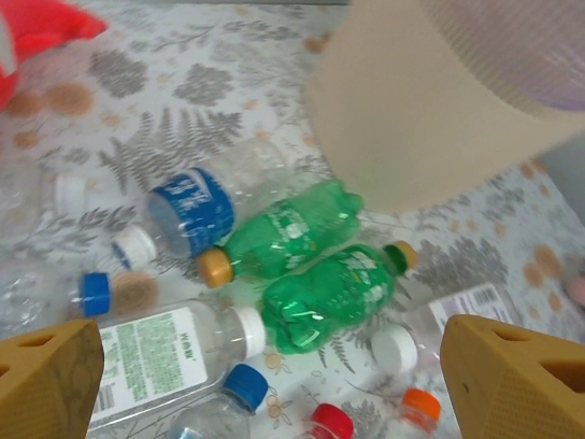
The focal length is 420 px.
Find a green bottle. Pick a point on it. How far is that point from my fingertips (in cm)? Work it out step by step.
Where the fingertips would meet: at (271, 338), depth ≈ 9.3 cm
Green bottle: at (338, 294), depth ≈ 33.9 cm
Forward = object depth - fingertip depth = 33.9 - 9.3 = 24.6 cm
Right of the fingertips ≈ 5.8 cm
Down from the fingertips ≈ 5.6 cm
Straight-line distance = √(forward² + right² + down²) = √(24.6² + 5.8² + 5.6²) = 25.9 cm
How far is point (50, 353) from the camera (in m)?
0.07
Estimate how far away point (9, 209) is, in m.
0.33
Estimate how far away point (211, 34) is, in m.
0.51
